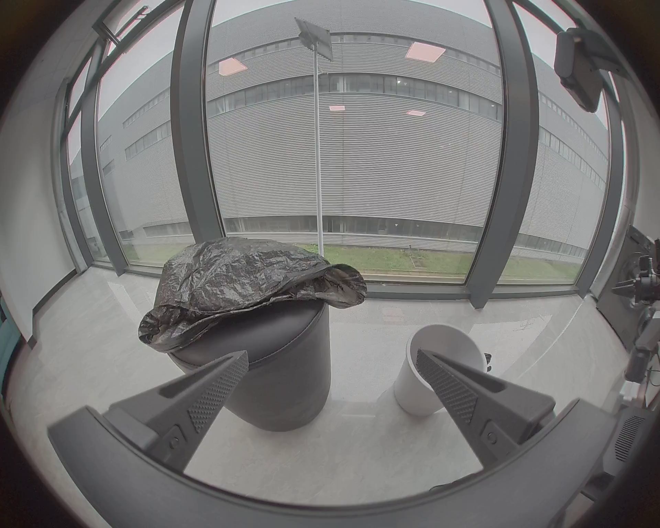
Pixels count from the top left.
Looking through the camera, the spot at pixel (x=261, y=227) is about 0.868 meters away.
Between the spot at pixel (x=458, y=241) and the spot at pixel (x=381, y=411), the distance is 0.829 meters.
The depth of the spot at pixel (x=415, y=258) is 0.865 meters.
